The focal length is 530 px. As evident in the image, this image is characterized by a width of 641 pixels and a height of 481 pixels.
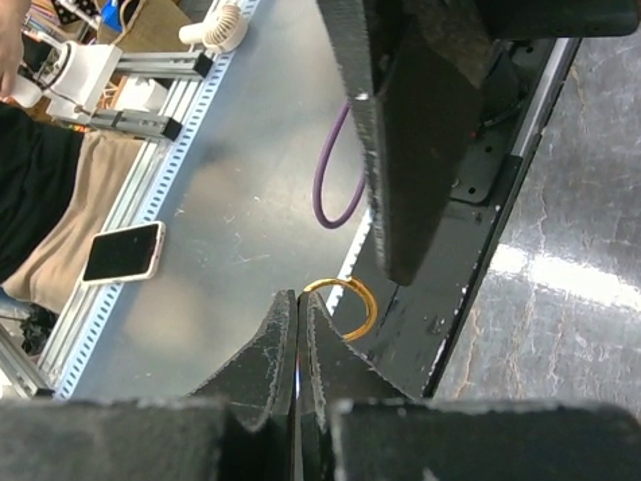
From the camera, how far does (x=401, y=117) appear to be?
0.423ft

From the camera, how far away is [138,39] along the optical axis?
2.172 meters

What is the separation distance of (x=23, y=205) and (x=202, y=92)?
0.403m

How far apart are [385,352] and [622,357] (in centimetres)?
18.0

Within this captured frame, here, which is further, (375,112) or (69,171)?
(69,171)

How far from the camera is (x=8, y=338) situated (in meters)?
0.864

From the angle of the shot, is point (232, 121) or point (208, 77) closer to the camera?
point (232, 121)

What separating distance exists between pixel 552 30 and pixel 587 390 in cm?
30.0

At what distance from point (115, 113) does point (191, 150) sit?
0.694 ft

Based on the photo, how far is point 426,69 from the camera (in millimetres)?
131

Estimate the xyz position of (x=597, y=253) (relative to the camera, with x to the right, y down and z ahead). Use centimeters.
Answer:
(20.5, 1.0, 39.3)

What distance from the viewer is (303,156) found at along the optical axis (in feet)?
1.998

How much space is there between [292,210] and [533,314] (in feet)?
0.926

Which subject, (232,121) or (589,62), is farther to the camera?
(232,121)

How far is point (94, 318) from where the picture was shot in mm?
743

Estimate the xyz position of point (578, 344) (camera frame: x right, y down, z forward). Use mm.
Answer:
(184, 74, 380)

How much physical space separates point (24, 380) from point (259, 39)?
61.1cm

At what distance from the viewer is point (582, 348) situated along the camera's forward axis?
1.237 feet

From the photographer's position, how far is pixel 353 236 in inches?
20.78

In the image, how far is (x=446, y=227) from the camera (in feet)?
1.540

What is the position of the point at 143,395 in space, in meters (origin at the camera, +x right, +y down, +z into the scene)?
(-0.213, 0.186, 0.628)

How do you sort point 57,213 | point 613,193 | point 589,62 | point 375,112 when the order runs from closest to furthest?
point 375,112
point 613,193
point 589,62
point 57,213

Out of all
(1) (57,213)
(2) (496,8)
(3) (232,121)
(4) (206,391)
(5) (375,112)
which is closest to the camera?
(4) (206,391)
